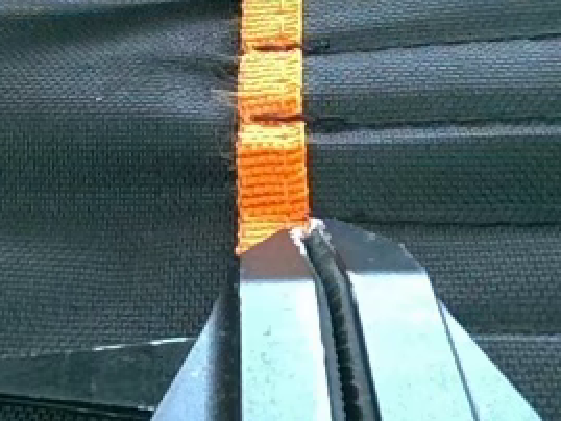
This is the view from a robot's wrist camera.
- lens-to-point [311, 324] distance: 74 millimetres
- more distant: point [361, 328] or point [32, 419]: point [32, 419]
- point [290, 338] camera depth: 72 millimetres
